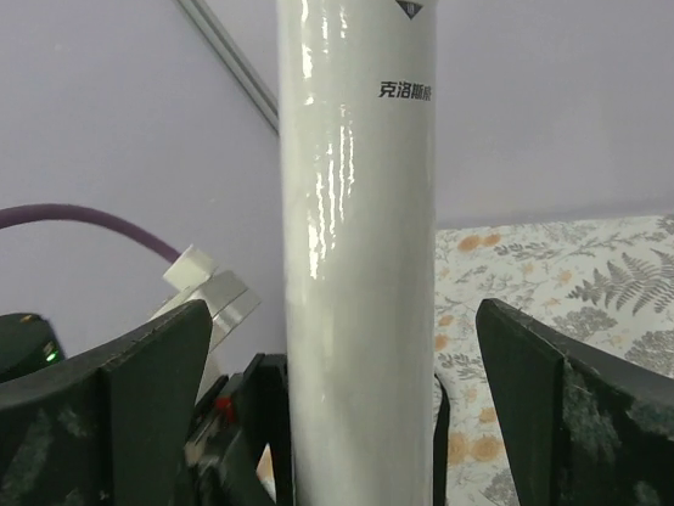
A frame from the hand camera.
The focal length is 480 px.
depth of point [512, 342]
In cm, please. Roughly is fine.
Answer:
12
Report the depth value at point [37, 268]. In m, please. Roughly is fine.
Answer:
0.65
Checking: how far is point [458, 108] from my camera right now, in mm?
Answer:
650
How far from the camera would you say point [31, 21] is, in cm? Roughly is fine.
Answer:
64
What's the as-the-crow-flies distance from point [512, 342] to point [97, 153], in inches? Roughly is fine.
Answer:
28
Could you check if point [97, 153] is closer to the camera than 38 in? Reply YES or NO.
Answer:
YES
